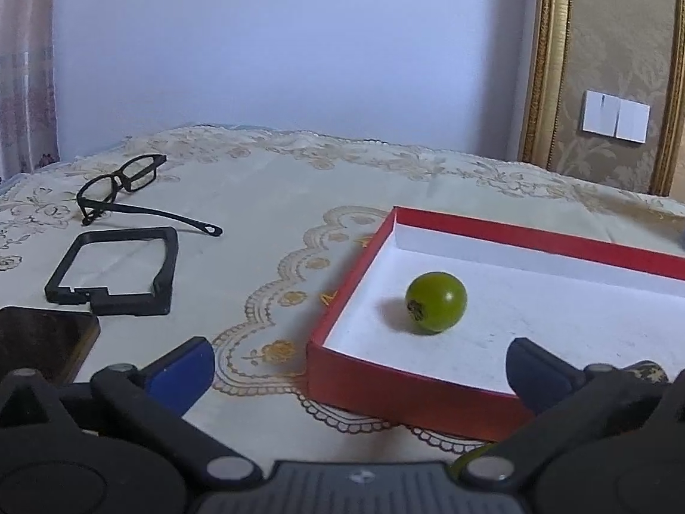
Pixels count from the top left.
front-most of the red-rimmed white tray, the green fruit seen at 434,298:
The green fruit.
breadth of the green fruit seen at 434,298:
3.5 cm.
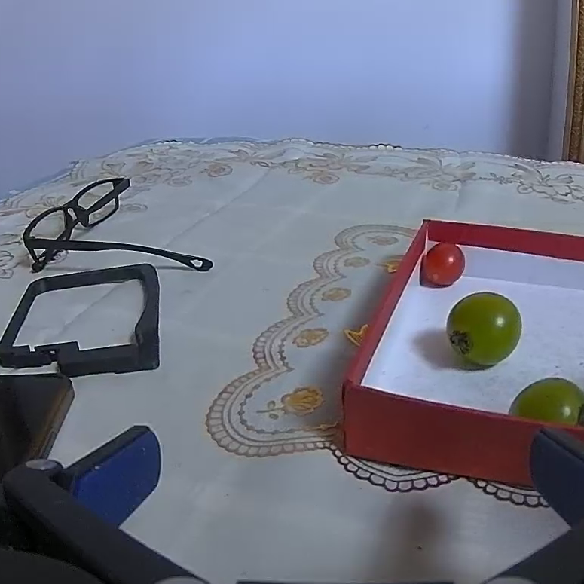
front-most of the red tomato seen at 444,261, the dark green fruit seen at 485,322:
The dark green fruit.
breadth of the dark green fruit seen at 485,322:
3.5 cm.
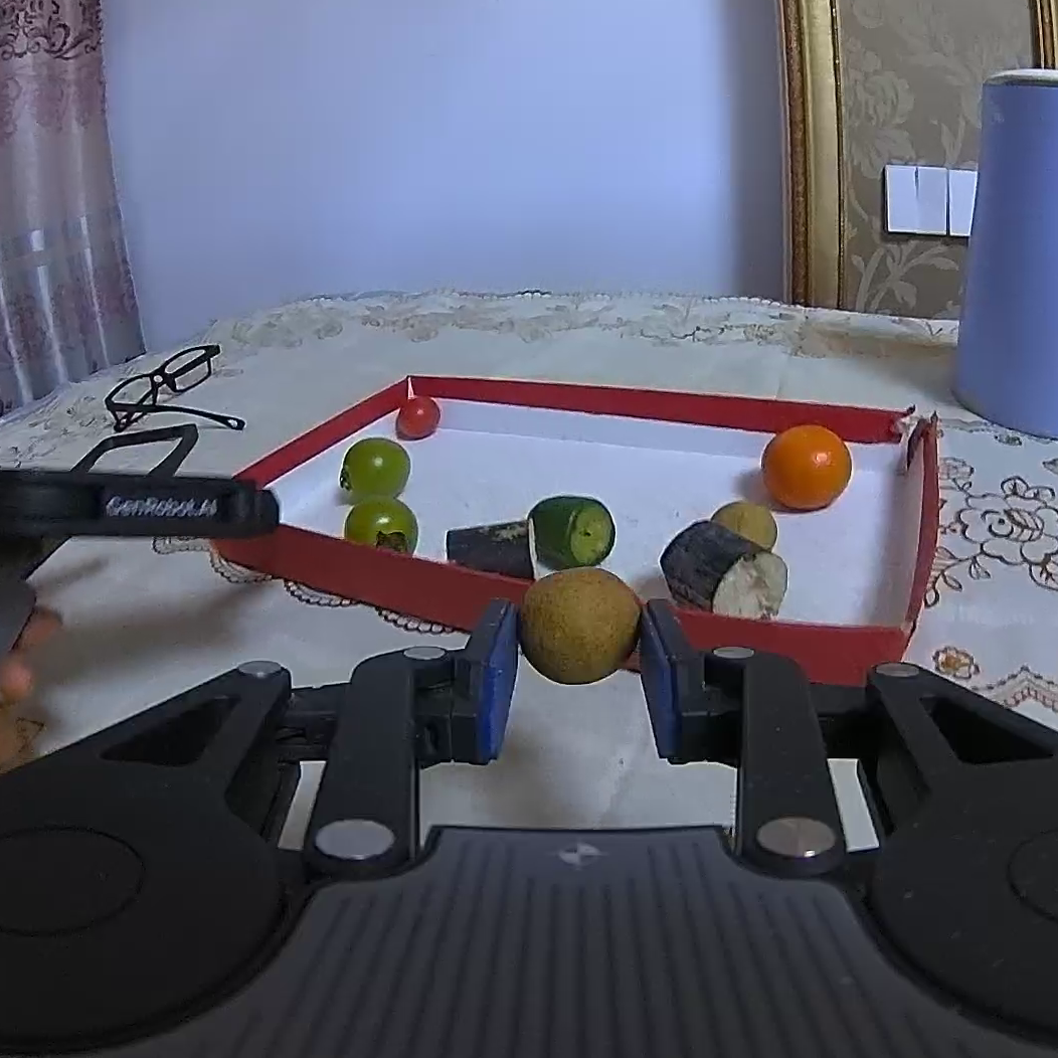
front-most of the red tray, the orange:
The orange.
breadth of the orange:
4.2 cm.
